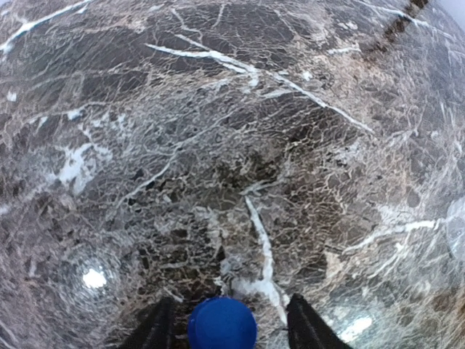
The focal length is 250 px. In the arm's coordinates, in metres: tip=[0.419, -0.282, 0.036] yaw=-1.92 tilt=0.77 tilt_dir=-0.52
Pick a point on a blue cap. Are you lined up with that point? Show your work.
Blue cap: at (221, 323)
Spot straight below the gripper: (230, 305)
Gap right in the image ≈ -0.004 m
Gap up in the image ≈ -0.008 m
Image right, in the arm's axes = (cos(yaw), sin(yaw)) = (cos(-1.92), sin(-1.92)) = (-0.342, -0.940)
Image up, in the arm's axes = (-sin(yaw), cos(yaw)) = (0.940, -0.342)
Move = gap right · image right + gap up · image up = -0.004 · (-0.342, -0.940) + (-0.008) · (0.940, -0.342) = (-0.006, 0.006) m
Goal = tip + move = (0.419, -0.282) + (-0.006, 0.006) = (0.413, -0.276) m
Length of the move = √((-0.006)² + 0.006²) = 0.008 m
Lined up (within 0.02 m)? 0.008 < 0.02, so yes
